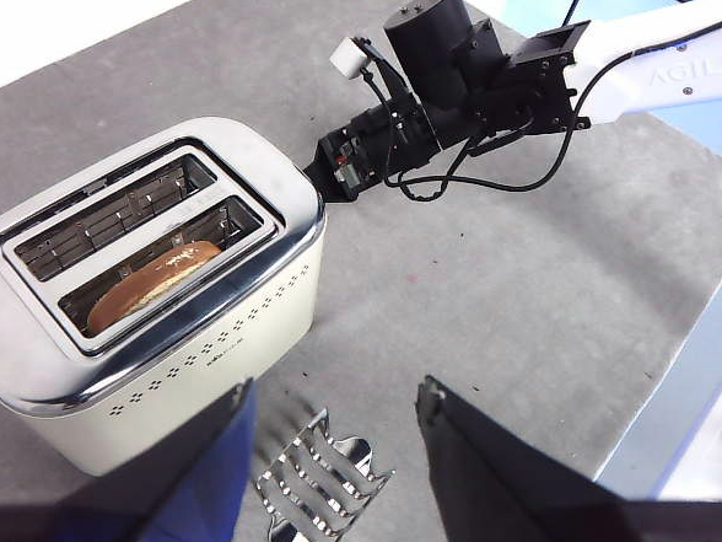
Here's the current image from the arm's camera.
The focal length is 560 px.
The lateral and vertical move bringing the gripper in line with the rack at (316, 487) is 1.9 cm to the left and 26.0 cm down.
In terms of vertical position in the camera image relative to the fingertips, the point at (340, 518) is further down.
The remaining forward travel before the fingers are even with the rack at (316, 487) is 27.3 cm.
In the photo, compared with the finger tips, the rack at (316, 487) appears lower.
